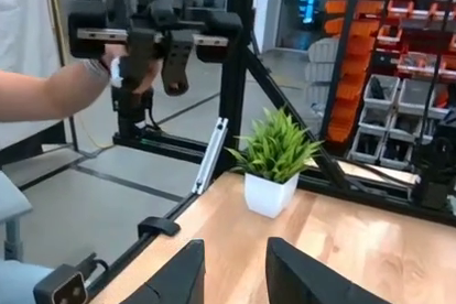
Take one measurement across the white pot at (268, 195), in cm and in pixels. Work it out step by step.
Actual span ≈ 7.5 cm
Opposite edges: (245, 196), (292, 195)
Span in pixels = sqrt((292 - 245)^2 + (196 - 195)^2) = 47 px
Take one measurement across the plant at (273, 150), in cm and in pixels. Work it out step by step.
Actual span ≈ 9.4 cm
Opposite edges: (253, 174), (295, 125)
Span in pixels = sqrt((295 - 253)^2 + (174 - 125)^2) = 65 px
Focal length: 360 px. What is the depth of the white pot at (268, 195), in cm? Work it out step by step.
Distance = focal length * actual span / span in pixels = 360 * 7.5 / 47 = 57.4 cm
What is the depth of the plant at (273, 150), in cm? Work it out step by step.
Distance = focal length * actual span / span in pixels = 360 * 9.4 / 65 = 52.1 cm
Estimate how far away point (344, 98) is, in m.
2.30
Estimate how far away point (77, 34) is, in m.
0.37
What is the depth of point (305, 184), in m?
0.65
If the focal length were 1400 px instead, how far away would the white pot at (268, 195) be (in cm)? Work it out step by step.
Distance = focal length * actual span / span in pixels = 1400 * 7.5 / 47 = 223.4 cm
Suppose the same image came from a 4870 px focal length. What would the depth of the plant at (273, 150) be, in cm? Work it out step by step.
Distance = focal length * actual span / span in pixels = 4870 * 9.4 / 65 = 704.3 cm
